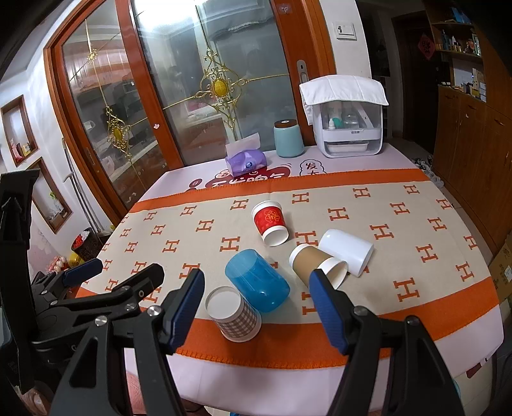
Operator: If the photo were rotated 90 degrees clockwise, which would be further left: the checked paper cup at (235, 316) or the red paper cup at (270, 220)?
Robot: the checked paper cup
Operator: If a robot mixed up left and right and fetched what it thought was the left one of the brown paper cup at (315, 263) and the checked paper cup at (235, 316) in this image, which would it bring, the checked paper cup at (235, 316) or the brown paper cup at (315, 263)?
Robot: the brown paper cup
Operator: If I want to set a napkin beside the white cup at (347, 251) on the side away from the blue plastic cup at (256, 282), which side of the white cup at (347, 251) is that in the image, right or left?
Robot: right
Operator: Sorting the red paper cup at (270, 220) and the white cup at (347, 251) by pixel x in ascending order, which comes first, the white cup at (347, 251) or the red paper cup at (270, 220)?
Robot: the red paper cup
Operator: In a left-right flipped copy of this picture, which side would the brown paper cup at (315, 263) be on relative to the checked paper cup at (235, 316), right or left?
Robot: left
